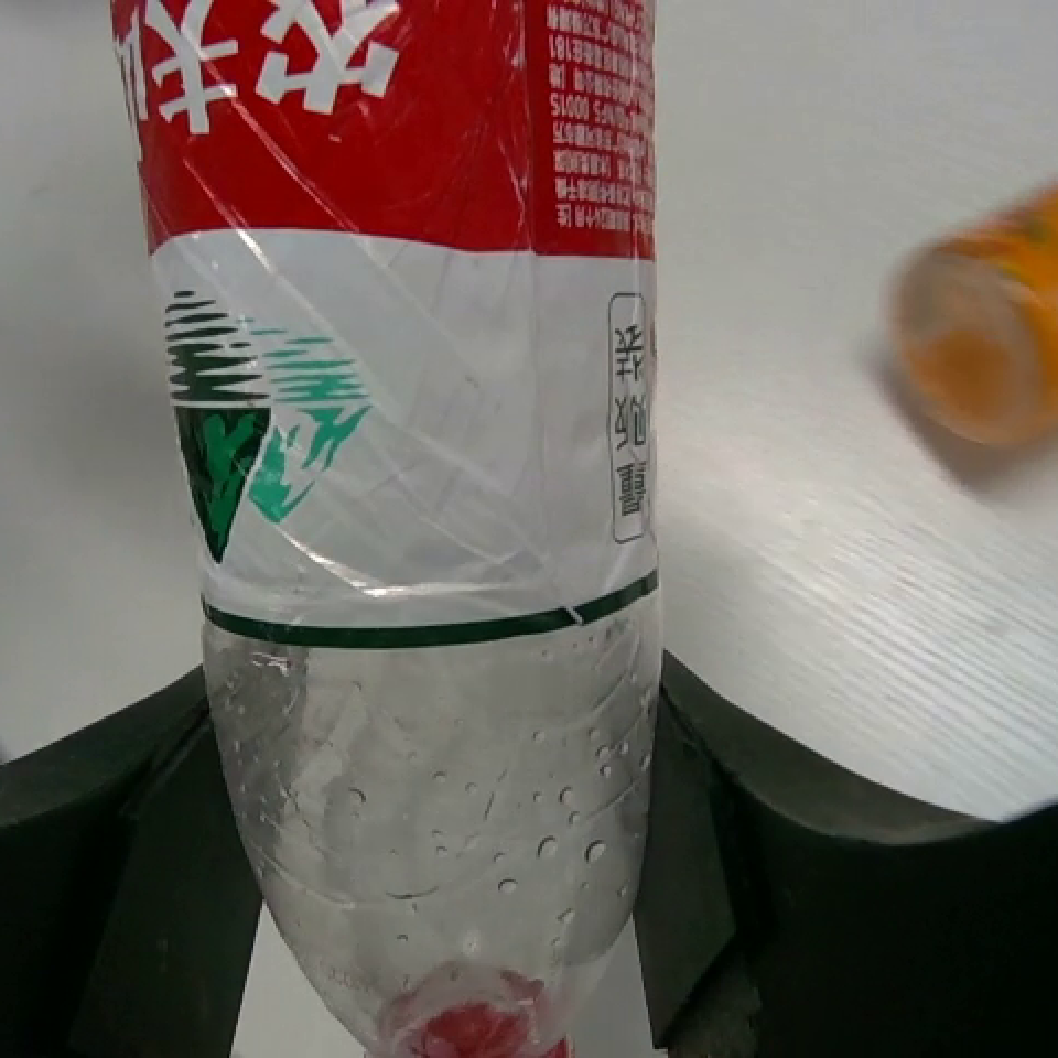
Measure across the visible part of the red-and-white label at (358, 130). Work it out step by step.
Physical size ≈ 5.4 cm
Edges: (135, 130), (651, 130)
Size in the image = 651 - 135 = 516 px
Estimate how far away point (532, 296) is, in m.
0.084
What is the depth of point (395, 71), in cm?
7.7
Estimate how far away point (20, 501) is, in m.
0.416
